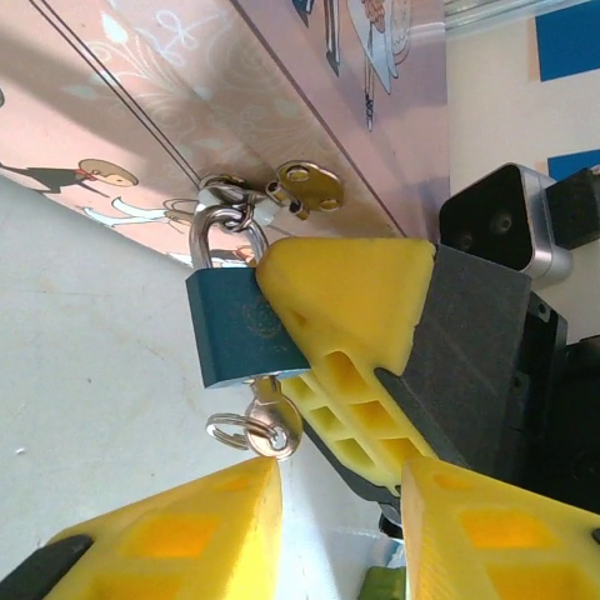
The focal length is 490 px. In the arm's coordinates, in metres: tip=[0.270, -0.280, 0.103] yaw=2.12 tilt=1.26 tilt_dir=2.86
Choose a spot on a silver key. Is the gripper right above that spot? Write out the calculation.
Silver key: pixel (263, 424)
Spot straight below the gripper: (34, 468)
Gap right in the picture ≈ 0.002 m
Gap up in the picture ≈ 0.011 m
Picture right, in the arm's axes = (cos(yaw), sin(yaw)) = (cos(2.12), sin(2.12)) = (-0.522, 0.853)
Picture up, in the arm's axes = (-sin(yaw), cos(yaw)) = (-0.853, -0.522)
Move = gap right · picture right + gap up · picture up = 0.002 · (-0.522, 0.853) + 0.011 · (-0.853, -0.522) = (-0.010, -0.004) m
New position = tip + move = (0.270, -0.280) + (-0.010, -0.004) = (0.260, -0.284) m
Length of the move = √((-0.010)² + (-0.004)²) = 0.011 m
Lined up (within 0.02 m)? 0.011 < 0.02, so yes
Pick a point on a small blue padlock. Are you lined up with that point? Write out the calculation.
Small blue padlock: pixel (233, 339)
Spot straight below the gripper: (34, 468)
Gap right in the picture ≈ -0.004 m
Gap up in the picture ≈ 0.028 m
Picture right, in the arm's axes = (cos(yaw), sin(yaw)) = (cos(2.12), sin(2.12)) = (-0.522, 0.853)
Picture up, in the arm's axes = (-sin(yaw), cos(yaw)) = (-0.853, -0.522)
Move = gap right · picture right + gap up · picture up = -0.004 · (-0.522, 0.853) + 0.028 · (-0.853, -0.522) = (-0.022, -0.018) m
New position = tip + move = (0.270, -0.280) + (-0.022, -0.018) = (0.248, -0.298) m
Length of the move = √((-0.022)² + (-0.018)²) = 0.028 m
Lined up (within 0.02 m)? 0.028 ≥ 0.02, so no
